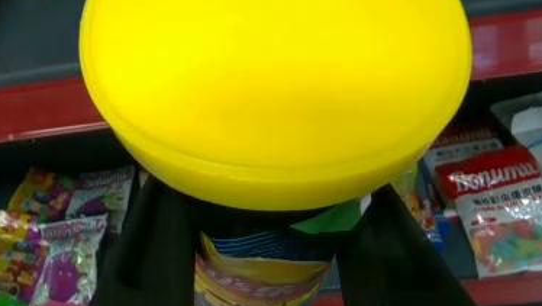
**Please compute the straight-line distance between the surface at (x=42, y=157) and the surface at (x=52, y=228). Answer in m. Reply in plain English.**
Estimated: 0.167 meters.

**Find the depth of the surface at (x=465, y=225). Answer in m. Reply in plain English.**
It's 0.653 meters away.

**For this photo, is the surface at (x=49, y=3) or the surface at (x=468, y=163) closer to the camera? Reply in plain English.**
The surface at (x=49, y=3) is closer.

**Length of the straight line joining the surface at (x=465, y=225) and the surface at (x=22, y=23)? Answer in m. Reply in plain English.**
About 0.581 meters apart.

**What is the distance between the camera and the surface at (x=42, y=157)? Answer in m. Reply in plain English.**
Estimated at 0.796 meters.

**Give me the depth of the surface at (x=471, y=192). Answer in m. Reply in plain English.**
Approximately 0.663 meters.

